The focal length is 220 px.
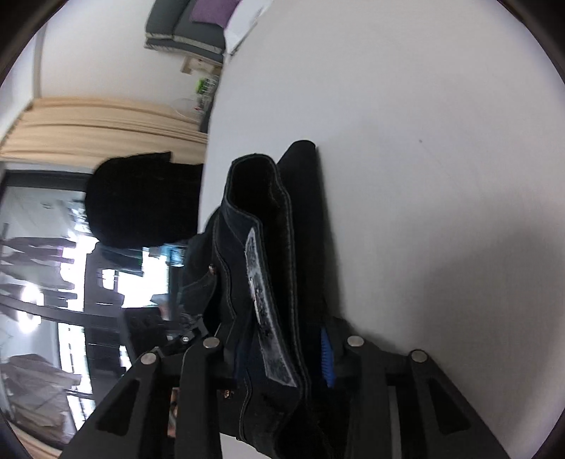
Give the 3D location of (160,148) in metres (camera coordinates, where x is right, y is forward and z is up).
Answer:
(-0.986, 1.457, 0.794)

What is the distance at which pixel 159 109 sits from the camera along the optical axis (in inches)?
62.61

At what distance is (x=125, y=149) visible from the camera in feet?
4.219

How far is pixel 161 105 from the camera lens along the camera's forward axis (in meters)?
1.619

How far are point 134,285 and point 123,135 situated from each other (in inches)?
68.65

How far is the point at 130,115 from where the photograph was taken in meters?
1.378

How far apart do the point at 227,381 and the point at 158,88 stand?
2.423 metres

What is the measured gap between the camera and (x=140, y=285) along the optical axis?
224.1 cm

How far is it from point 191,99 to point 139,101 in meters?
0.570

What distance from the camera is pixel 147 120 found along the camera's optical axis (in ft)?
4.819

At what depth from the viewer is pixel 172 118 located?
163.5 cm

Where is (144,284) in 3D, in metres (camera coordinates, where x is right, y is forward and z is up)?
(-1.688, 2.285, -0.493)

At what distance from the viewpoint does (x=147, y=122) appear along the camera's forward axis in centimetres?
146.1

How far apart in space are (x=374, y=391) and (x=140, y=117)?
2.265m

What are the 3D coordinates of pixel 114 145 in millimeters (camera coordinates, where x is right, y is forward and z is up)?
(-1342, 1228, 802)

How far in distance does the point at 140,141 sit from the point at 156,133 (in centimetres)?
17.0

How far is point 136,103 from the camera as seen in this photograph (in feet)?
4.766
